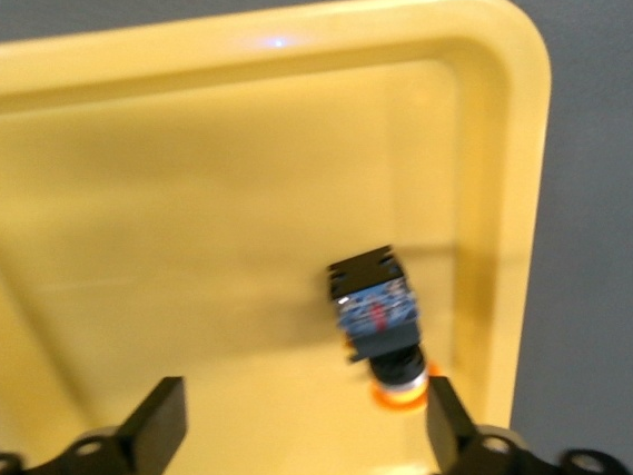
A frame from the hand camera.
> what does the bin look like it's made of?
molded plastic
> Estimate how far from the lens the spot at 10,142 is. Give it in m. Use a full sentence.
The estimated depth of the spot at 10,142 from the camera is 0.177 m.
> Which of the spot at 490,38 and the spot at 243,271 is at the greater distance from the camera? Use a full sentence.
Of the two, the spot at 490,38 and the spot at 243,271, the farther is the spot at 243,271.
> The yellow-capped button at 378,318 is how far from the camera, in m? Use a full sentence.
The yellow-capped button at 378,318 has a depth from the camera of 0.192 m.
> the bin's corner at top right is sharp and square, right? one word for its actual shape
Rounded
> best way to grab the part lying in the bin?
grip the body sides gently
